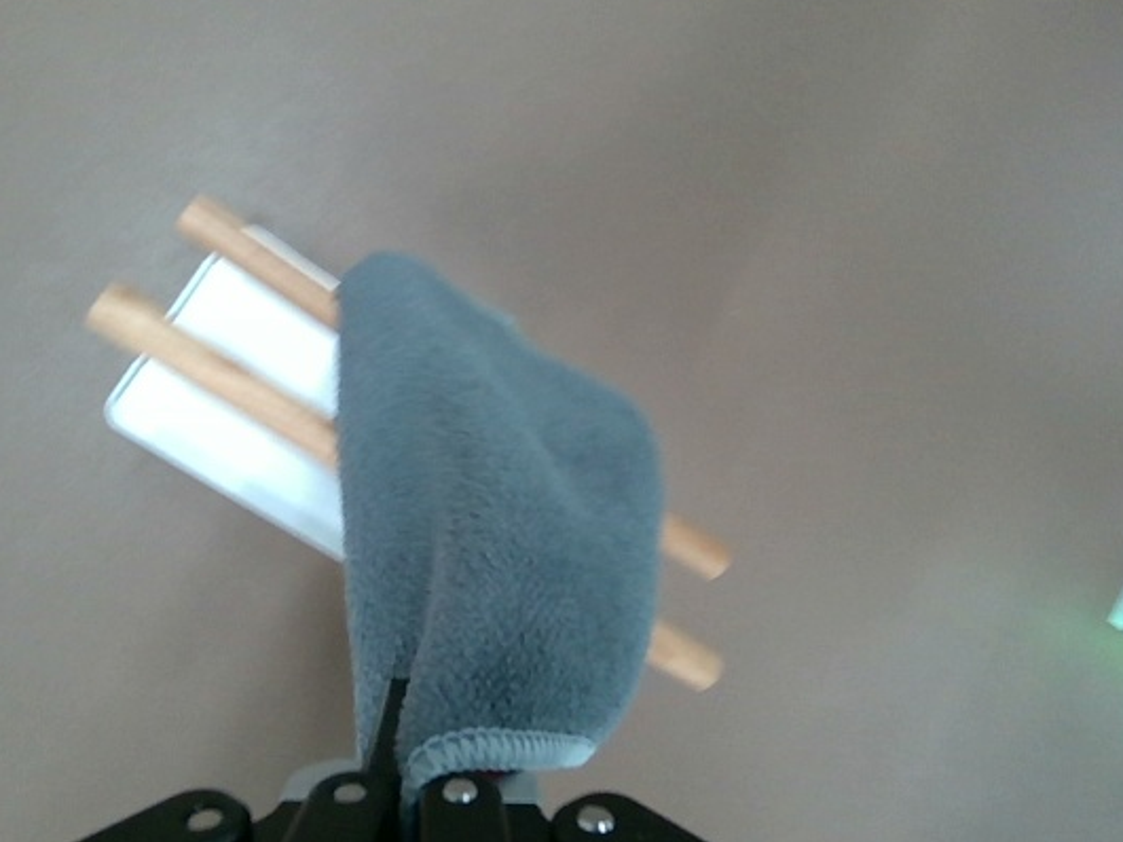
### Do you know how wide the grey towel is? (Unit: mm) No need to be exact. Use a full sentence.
A grasp on the grey towel requires a jaw opening of about 66mm.

